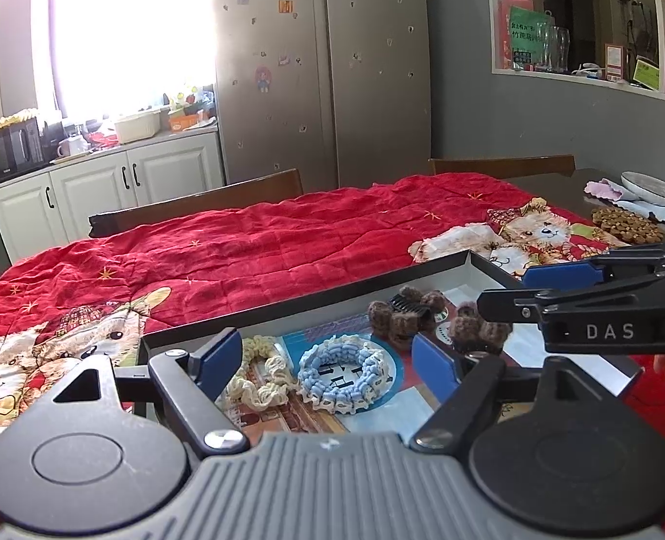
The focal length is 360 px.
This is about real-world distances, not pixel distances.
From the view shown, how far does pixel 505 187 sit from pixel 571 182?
0.288m

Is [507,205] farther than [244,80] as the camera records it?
No

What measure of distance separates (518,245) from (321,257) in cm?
25.6

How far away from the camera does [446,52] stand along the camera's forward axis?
1314 mm

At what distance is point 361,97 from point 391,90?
0.469ft

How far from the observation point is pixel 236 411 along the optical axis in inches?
9.18

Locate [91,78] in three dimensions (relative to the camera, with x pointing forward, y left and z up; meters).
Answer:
(1.549, 1.423, 1.096)

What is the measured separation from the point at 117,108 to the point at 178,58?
46.3cm

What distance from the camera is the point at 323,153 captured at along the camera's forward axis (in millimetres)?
1393

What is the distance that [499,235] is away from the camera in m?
0.448

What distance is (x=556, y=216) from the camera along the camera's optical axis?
483mm

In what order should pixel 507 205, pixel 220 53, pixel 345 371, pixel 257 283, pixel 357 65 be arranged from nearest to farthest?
pixel 345 371 < pixel 257 283 < pixel 507 205 < pixel 220 53 < pixel 357 65

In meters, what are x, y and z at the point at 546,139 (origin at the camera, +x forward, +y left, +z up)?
(0.997, -0.716, 0.423)

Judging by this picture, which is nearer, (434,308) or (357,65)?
(434,308)

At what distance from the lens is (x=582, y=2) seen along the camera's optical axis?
5.279 ft

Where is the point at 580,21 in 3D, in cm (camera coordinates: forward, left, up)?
(174.9, -189.6, 184.5)

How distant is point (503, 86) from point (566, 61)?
27.4 cm

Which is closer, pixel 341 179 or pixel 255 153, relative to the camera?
pixel 255 153

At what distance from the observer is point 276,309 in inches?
11.50

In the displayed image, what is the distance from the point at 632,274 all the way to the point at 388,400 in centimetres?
18.1

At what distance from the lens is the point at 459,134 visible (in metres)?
1.417

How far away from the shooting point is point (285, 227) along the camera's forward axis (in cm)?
51.1

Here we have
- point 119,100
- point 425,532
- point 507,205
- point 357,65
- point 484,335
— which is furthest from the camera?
point 119,100
